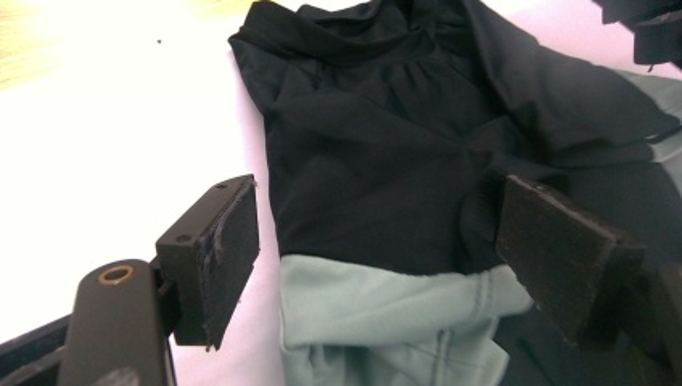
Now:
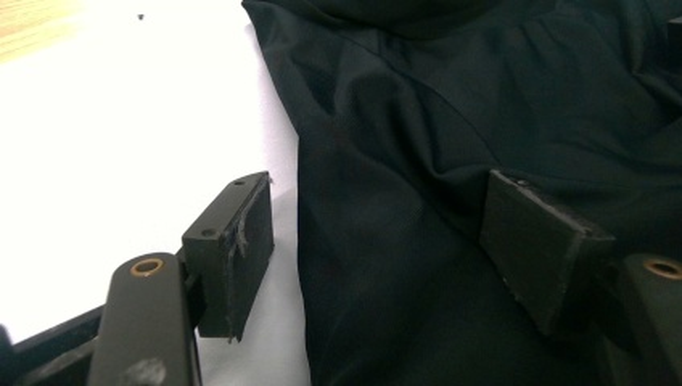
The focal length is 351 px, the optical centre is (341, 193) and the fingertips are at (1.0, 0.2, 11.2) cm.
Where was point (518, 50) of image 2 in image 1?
[401, 80]
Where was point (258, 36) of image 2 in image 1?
[236, 59]
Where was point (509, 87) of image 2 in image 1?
[397, 100]
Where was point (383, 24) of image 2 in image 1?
[320, 57]
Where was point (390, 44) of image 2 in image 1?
[324, 69]
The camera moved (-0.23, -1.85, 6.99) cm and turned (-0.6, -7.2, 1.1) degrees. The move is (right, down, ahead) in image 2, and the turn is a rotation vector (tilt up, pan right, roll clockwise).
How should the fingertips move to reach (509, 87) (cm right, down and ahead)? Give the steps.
Same point in image 1: (397, 100)
Lens distortion: small
Corrected for the turn = (397, 100) rotated by (0.6, 7.2, -1.1) degrees = (442, 92)
Shift in x = 442 - 509 = -67 px
Pixels from centre = 442 - 341 = 101 px
Depth = (focal length · move right - pixels from centre · move ahead) / shift = (351 · (-0.23) - 101 · 6.99) / (-67) = (-80.73 - 705.99) / (-67) = -786.72 / (-67) = 11.7 cm
Right of the camera = (x - centre x) · depth / focal length = (509 - 341) · 11.7 / 351 = 5.6 cm
Down from the camera = (y - centre y) · depth / focal length = (87 - 193) · 11.7 / 351 = -3.5 cm
Offset = (right, down, depth) - fingertips = (5.6, -3.5, 11.7) - (1.0, 0.2, 11.2) = (4.6, -3.7, 0.5) cm
Between the fingers? no
